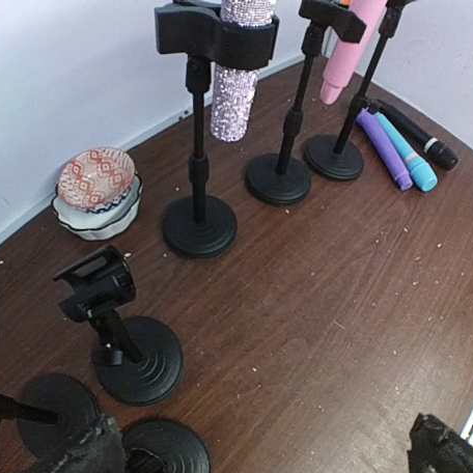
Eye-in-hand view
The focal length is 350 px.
### Moving the pink mic at (348, 54) the least distance sideways to touch a side border, which border, left or right, would it touch?
right

### Sweeping across the picture rightward, which of the glitter mic at (234, 88) or the pink mic at (348, 54) gets touched first?
the glitter mic

